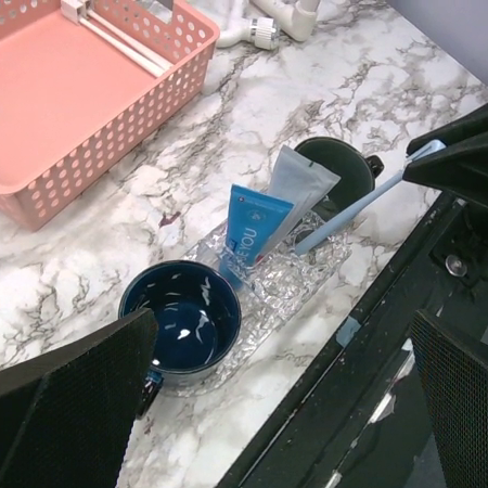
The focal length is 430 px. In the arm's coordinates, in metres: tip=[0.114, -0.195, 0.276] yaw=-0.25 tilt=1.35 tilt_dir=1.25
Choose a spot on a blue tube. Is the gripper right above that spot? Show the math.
Blue tube: pixel (256, 214)
Going straight down, the gripper lands at: (204, 416)
Gap right in the image ≈ 0.011 m
Gap up in the image ≈ 0.126 m
Image right, in the arm's axes = (cos(yaw), sin(yaw)) = (cos(-0.25), sin(-0.25)) = (0.969, -0.247)
Image up, in the arm's axes = (-sin(yaw), cos(yaw)) = (0.247, 0.969)
Move = gap right × image right + gap up × image up = 0.011 × (0.969, -0.247) + 0.126 × (0.247, 0.969) = (0.042, 0.119) m
Goal = tip + move = (0.114, -0.195) + (0.042, 0.119) = (0.156, -0.076) m
Distance to move = √(0.042² + 0.119²) = 0.126 m
Lined up (within 0.02 m)? 0.126 ≥ 0.02, so no
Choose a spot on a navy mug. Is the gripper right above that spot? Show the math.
Navy mug: pixel (193, 303)
Going straight down, the gripper lands at: (204, 416)
Gap right in the image ≈ -0.021 m
Gap up in the image ≈ 0.096 m
Image right, in the arm's axes = (cos(yaw), sin(yaw)) = (cos(-0.25), sin(-0.25)) = (0.969, -0.247)
Image up, in the arm's axes = (-sin(yaw), cos(yaw)) = (0.247, 0.969)
Move = gap right × image right + gap up × image up = -0.021 × (0.969, -0.247) + 0.096 × (0.247, 0.969) = (0.003, 0.098) m
Goal = tip + move = (0.114, -0.195) + (0.003, 0.098) = (0.117, -0.097) m
Distance to move = √(0.003² + 0.098²) = 0.098 m
Lined up (within 0.02 m)? 0.098 ≥ 0.02, so no
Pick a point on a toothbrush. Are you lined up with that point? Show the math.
Toothbrush: pixel (432, 146)
Going straight down, the gripper lands at: (204, 416)
Gap right in the image ≈ 0.108 m
Gap up in the image ≈ 0.141 m
Image right, in the arm's axes = (cos(yaw), sin(yaw)) = (cos(-0.25), sin(-0.25)) = (0.969, -0.247)
Image up, in the arm's axes = (-sin(yaw), cos(yaw)) = (0.247, 0.969)
Move = gap right × image right + gap up × image up = 0.108 × (0.969, -0.247) + 0.141 × (0.247, 0.969) = (0.139, 0.110) m
Goal = tip + move = (0.114, -0.195) + (0.139, 0.110) = (0.253, -0.085) m
Distance to move = √(0.139² + 0.110²) = 0.177 m
Lined up (within 0.02 m)? 0.177 ≥ 0.02, so no
